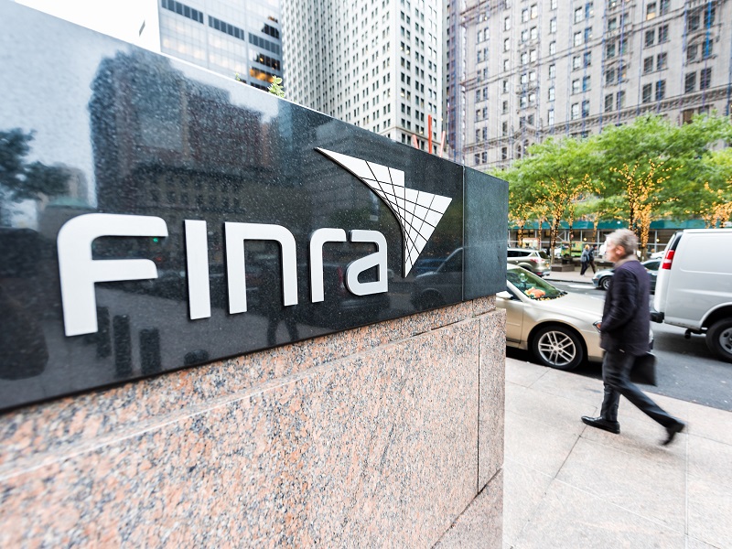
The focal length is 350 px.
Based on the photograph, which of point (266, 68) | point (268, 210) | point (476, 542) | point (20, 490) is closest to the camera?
point (20, 490)

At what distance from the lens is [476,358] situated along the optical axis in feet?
6.90

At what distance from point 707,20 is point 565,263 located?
36256 millimetres

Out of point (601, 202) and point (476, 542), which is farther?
point (601, 202)

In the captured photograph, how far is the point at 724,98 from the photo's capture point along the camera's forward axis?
36969 mm

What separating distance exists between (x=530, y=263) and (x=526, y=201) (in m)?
9.11

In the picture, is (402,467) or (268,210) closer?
(268,210)

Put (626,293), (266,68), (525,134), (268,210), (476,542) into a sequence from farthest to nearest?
(266,68)
(525,134)
(626,293)
(476,542)
(268,210)

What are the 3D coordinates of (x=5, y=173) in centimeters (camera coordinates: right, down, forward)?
(-65, -18, 64)

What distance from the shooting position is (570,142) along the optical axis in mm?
22391

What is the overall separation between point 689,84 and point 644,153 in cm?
3348

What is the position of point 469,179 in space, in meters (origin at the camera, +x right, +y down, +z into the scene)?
(0.59, -0.54, 2.02)

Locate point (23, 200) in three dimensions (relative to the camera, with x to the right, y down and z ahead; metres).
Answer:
(-0.64, -0.14, 0.66)

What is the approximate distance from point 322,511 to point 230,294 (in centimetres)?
89

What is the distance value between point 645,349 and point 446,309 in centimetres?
286

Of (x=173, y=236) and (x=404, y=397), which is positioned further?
(x=404, y=397)

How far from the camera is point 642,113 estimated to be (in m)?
40.6

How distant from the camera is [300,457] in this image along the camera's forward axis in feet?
3.92

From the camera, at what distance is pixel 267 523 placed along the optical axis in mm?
1107

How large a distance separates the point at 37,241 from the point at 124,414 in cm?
44

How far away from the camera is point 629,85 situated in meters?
43.1

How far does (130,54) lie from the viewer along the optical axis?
80 cm

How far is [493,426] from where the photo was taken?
7.79ft
